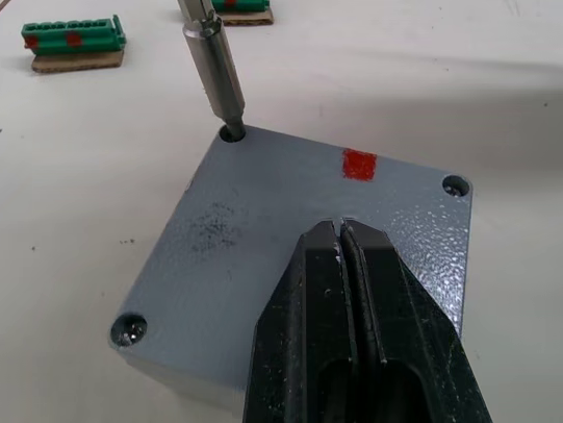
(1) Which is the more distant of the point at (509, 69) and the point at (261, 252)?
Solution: The more distant is the point at (509, 69).
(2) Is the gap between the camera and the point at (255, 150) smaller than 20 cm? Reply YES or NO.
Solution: YES
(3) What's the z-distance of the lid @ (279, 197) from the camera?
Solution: Maybe 11 cm.
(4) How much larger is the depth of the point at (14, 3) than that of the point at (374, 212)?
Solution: By about 13 cm.
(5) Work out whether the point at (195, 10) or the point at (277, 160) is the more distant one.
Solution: The point at (277, 160), it's more distant.
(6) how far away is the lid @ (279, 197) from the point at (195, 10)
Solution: 5 cm or so.
